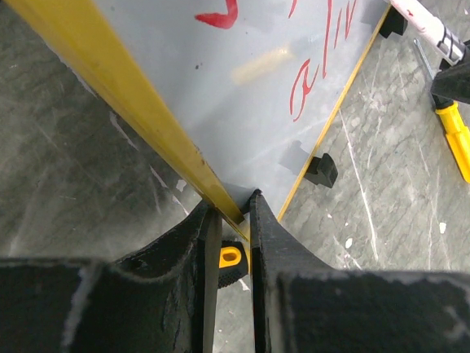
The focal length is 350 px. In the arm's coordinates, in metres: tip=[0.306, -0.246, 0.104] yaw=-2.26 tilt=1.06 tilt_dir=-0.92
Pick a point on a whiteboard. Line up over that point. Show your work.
Whiteboard: at (245, 34)
Spot straight below the gripper: (189, 201)
Error right in the image ≈ -0.023 m, after correcting for the viewing angle (in raw pixels, the point is right of the landing spot)
Error up in the image ≈ 0.038 m
Image right, in the arm's axes = (cos(yaw), sin(yaw)) = (cos(-2.26), sin(-2.26)) = (-0.636, -0.772)
Image up, in the arm's axes = (-sin(yaw), cos(yaw)) = (0.772, -0.636)
Move = error right × image right + error up × image up = -0.023 × (-0.636, -0.772) + 0.038 × (0.772, -0.636) = (0.044, -0.006) m
Goal = tip + move = (0.306, -0.246) + (0.044, -0.006) = (0.350, -0.252) m
Distance to move = √(0.044² + (-0.006)²) = 0.044 m
Lined up before the move (within 0.02 m)? 0.044 ≥ 0.02, so no
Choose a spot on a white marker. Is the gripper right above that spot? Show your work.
White marker: at (432, 30)
Spot straight below the gripper: (189, 201)
Error right in the image ≈ 0.084 m
Error up in the image ≈ 0.079 m
Image right, in the arm's axes = (cos(yaw), sin(yaw)) = (cos(-2.26), sin(-2.26)) = (-0.636, -0.772)
Image up, in the arm's axes = (-sin(yaw), cos(yaw)) = (0.772, -0.636)
Move = error right × image right + error up × image up = 0.084 × (-0.636, -0.772) + 0.079 × (0.772, -0.636) = (0.008, -0.115) m
Goal = tip + move = (0.306, -0.246) + (0.008, -0.115) = (0.314, -0.361) m
Distance to move = √(0.008² + (-0.115)²) = 0.115 m
Lined up (within 0.02 m)? 0.115 ≥ 0.02, so no
